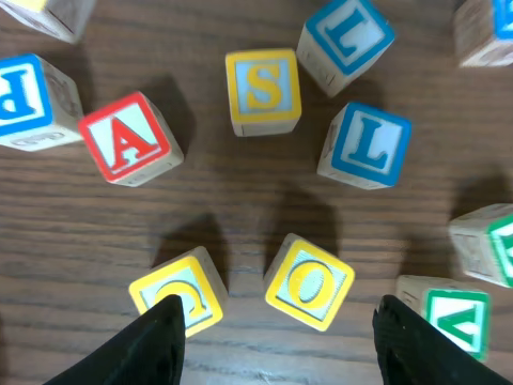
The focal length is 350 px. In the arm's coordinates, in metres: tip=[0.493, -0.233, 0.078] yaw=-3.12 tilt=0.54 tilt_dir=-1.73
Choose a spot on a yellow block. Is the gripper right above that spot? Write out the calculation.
Yellow block: at (309, 277)
Going straight down, the gripper lands at: (260, 276)
Gap right in the picture ≈ 0.019 m
Gap up in the picture ≈ 0.003 m
Picture right, in the arm's axes = (cos(yaw), sin(yaw)) = (cos(-3.12), sin(-3.12)) = (-1.000, -0.022)
Picture up, in the arm's axes = (-sin(yaw), cos(yaw)) = (0.022, -1.000)
Move = gap right × picture right + gap up × picture up = 0.019 × (-1.000, -0.022) + 0.003 × (0.022, -1.000) = (-0.019, -0.003) m
Target = tip + move = (0.493, -0.233) + (-0.019, -0.003) = (0.474, -0.236) m
Length of the move = √((-0.019)² + (-0.003)²) = 0.019 m
Lined up (within 0.02 m)? 0.019 < 0.02, so yes
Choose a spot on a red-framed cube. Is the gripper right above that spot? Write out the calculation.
Red-framed cube: at (136, 151)
Going straight down, the gripper lands at: (260, 276)
Gap right in the picture ≈ -0.052 m
Gap up in the picture ≈ 0.053 m
Picture right, in the arm's axes = (cos(yaw), sin(yaw)) = (cos(-3.12), sin(-3.12)) = (-1.000, -0.022)
Picture up, in the arm's axes = (-sin(yaw), cos(yaw)) = (0.022, -1.000)
Move = gap right × picture right + gap up × picture up = -0.052 × (-1.000, -0.022) + 0.053 × (0.022, -1.000) = (0.053, -0.052) m
Target = tip + move = (0.493, -0.233) + (0.053, -0.052) = (0.546, -0.285) m
Length of the move = √(0.053² + (-0.052)²) = 0.074 m
Lined up (within 0.02 m)? 0.074 ≥ 0.02, so no
